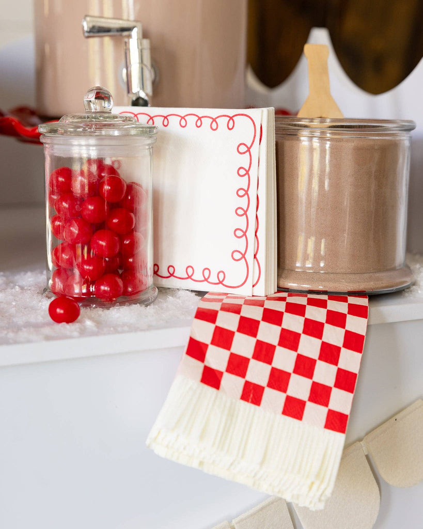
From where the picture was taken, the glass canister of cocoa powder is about 60 cm away.
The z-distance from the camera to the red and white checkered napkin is 55 cm.
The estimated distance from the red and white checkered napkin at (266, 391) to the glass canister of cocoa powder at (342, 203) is 14 cm.
